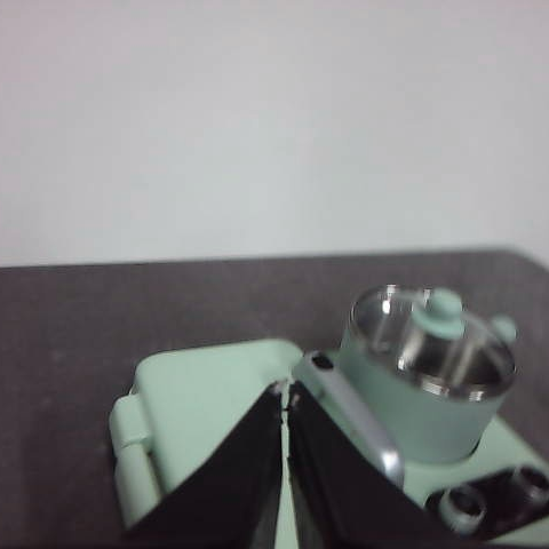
Which side of the steamer do I nudge, left or right, so it ends up closer to the middle of the image? Answer: right
If this photo were flipped top-to-bottom, on which side would the steamer appear, right or left? Answer: right
